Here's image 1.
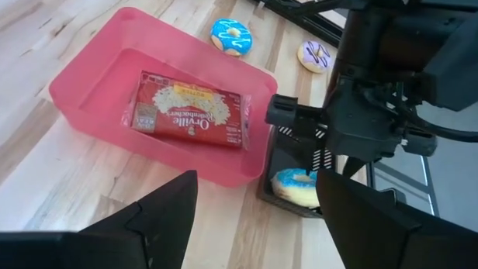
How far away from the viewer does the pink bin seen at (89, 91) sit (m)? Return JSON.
{"answer_m": 0.337}
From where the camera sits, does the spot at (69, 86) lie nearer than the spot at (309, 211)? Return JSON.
{"answer": true}
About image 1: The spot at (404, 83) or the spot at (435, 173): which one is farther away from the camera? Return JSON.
{"answer": "spot at (435, 173)"}
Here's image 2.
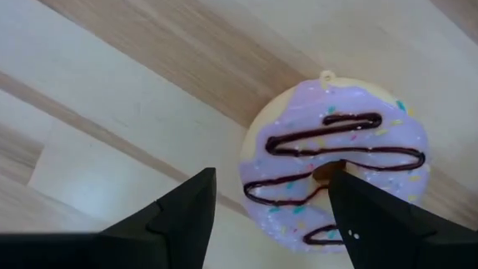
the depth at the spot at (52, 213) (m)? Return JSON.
{"answer_m": 0.149}
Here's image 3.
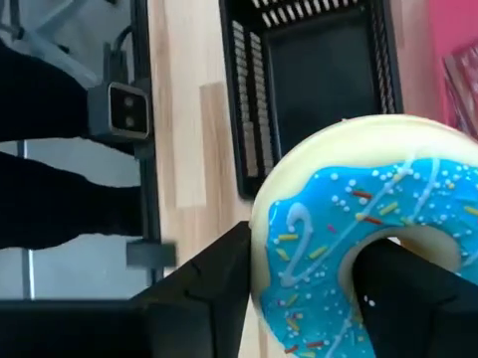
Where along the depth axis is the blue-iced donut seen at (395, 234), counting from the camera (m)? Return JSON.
{"answer_m": 0.078}
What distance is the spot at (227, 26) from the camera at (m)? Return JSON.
{"answer_m": 0.235}
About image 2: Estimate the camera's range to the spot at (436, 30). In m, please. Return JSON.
{"answer_m": 0.114}
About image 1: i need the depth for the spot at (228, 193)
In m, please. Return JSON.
{"answer_m": 0.353}
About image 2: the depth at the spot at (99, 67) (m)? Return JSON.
{"answer_m": 0.119}
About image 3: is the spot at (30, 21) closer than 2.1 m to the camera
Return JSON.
{"answer": true}
